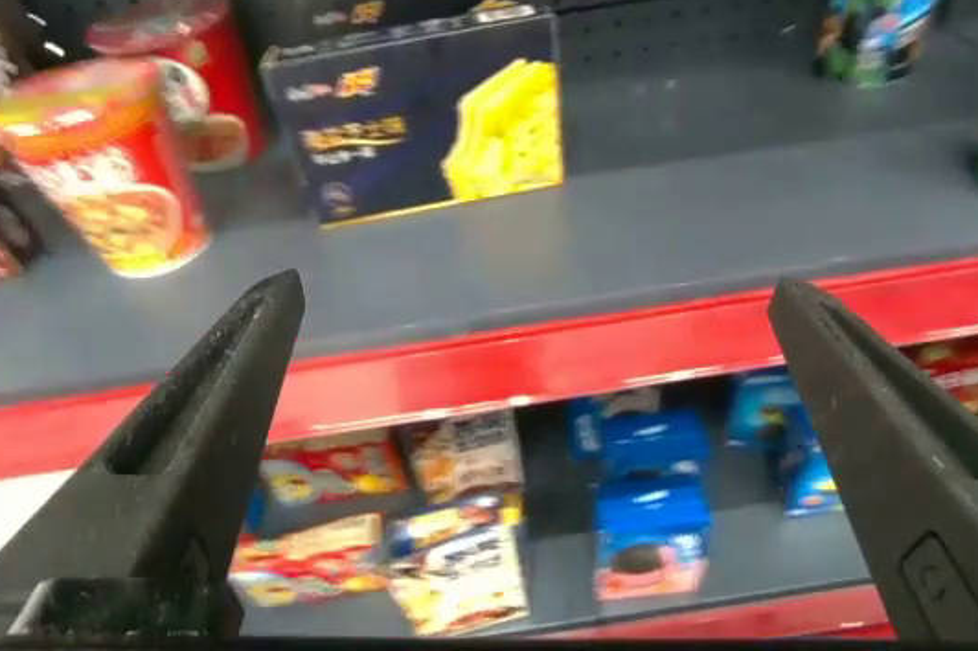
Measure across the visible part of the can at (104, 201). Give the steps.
Physical span ~ 11.8 cm
Edge pixels: (63, 68), (127, 275)
Span in pixels = sqrt((127 - 63)**2 + (275 - 68)**2) = 217 px
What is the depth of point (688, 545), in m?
0.51
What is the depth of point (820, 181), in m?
0.35
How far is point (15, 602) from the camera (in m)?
0.06
